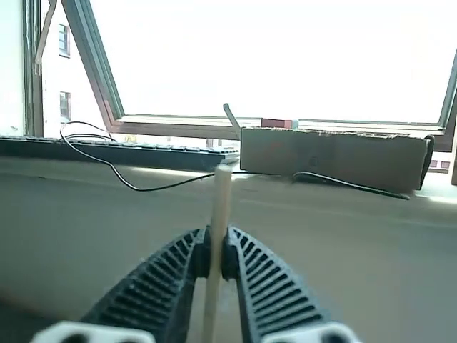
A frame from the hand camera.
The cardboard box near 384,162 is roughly 43 millimetres across.
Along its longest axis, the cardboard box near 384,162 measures 173 millimetres.
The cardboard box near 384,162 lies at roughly 291 millimetres from the camera.
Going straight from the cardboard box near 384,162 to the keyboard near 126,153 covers 290 millimetres.
